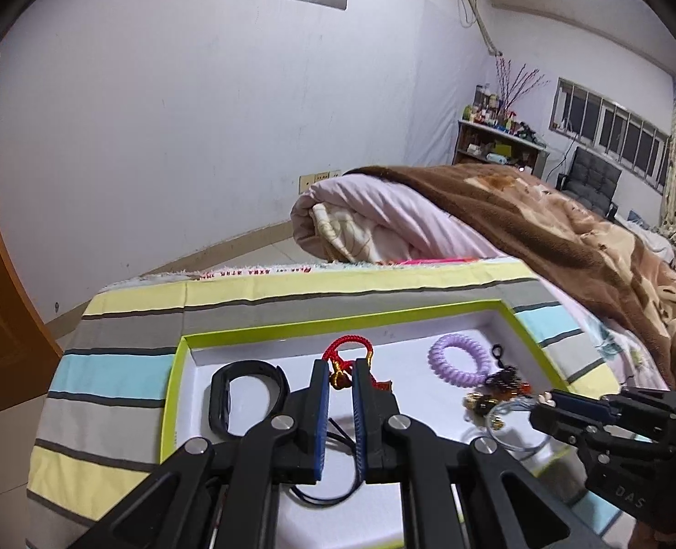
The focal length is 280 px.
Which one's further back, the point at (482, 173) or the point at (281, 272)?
the point at (482, 173)
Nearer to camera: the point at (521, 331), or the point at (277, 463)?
the point at (277, 463)
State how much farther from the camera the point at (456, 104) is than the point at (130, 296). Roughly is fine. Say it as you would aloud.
one thousand four hundred ninety-eight millimetres
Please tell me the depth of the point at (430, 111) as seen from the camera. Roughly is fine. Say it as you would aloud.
one thousand six hundred four millimetres
